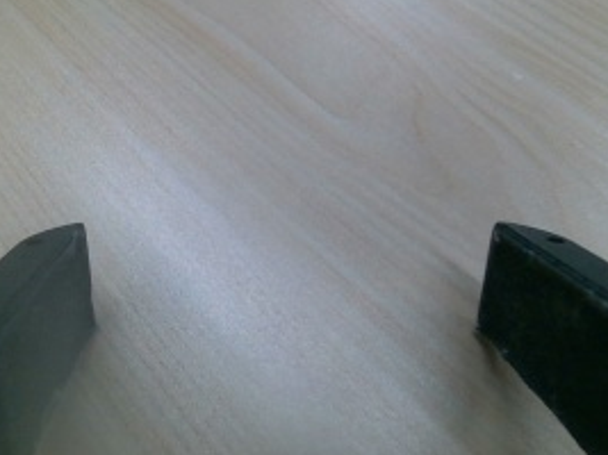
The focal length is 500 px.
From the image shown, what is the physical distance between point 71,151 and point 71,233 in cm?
4.5

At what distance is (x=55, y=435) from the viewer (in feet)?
0.283

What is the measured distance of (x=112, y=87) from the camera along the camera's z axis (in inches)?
5.03

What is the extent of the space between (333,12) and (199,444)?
12.4cm

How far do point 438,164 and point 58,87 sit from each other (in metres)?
0.101

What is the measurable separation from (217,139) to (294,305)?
0.047m

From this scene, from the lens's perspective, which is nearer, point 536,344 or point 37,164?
point 536,344

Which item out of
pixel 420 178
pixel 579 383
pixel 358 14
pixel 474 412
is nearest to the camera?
pixel 579 383

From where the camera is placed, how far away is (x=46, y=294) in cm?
6.9

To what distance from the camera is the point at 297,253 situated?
109 millimetres

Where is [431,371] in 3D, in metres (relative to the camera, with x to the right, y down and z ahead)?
(0.024, 0.028, 0.100)

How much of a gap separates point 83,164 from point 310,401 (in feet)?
0.249

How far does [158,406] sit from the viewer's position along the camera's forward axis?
0.299 ft

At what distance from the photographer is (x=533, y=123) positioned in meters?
0.135

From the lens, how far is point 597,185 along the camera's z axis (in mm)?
127

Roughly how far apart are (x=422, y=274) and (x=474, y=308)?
12 millimetres

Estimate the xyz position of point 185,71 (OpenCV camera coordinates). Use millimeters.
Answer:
(-33, -43, 133)

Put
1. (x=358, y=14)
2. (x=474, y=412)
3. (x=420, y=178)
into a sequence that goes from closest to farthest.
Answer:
(x=474, y=412)
(x=420, y=178)
(x=358, y=14)

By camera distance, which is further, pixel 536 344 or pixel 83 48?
pixel 83 48

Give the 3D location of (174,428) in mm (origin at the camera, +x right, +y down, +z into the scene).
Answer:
(-24, 37, 90)

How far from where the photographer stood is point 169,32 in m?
0.140

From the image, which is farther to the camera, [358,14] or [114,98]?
[358,14]

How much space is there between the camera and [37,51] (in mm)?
132
